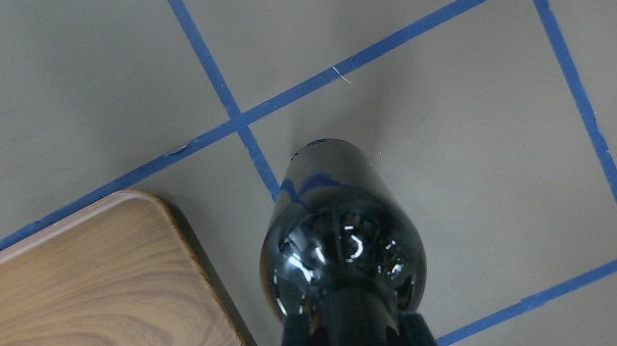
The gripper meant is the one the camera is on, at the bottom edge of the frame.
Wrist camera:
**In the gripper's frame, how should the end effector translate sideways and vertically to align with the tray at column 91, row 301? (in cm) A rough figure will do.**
Left by 21 cm, then down by 8 cm

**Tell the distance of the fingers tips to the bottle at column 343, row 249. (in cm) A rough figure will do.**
3 cm

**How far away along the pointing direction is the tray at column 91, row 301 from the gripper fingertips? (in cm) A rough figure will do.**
24 cm

